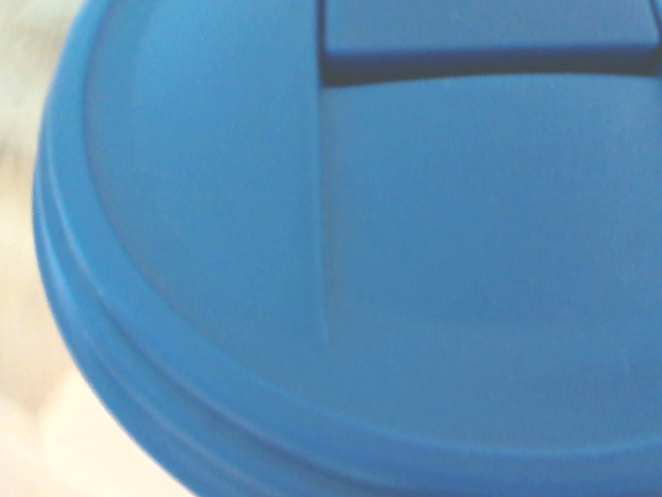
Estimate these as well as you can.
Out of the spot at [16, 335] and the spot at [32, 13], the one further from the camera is the spot at [32, 13].
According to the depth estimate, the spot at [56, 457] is 17.3 inches from the camera.
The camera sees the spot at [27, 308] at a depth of 19.5 inches.
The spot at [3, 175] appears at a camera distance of 22.1 inches.
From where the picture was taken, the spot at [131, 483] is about 16.7 inches away.
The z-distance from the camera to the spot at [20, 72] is 24.1 inches.
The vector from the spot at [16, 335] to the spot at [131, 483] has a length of 5.0 inches.
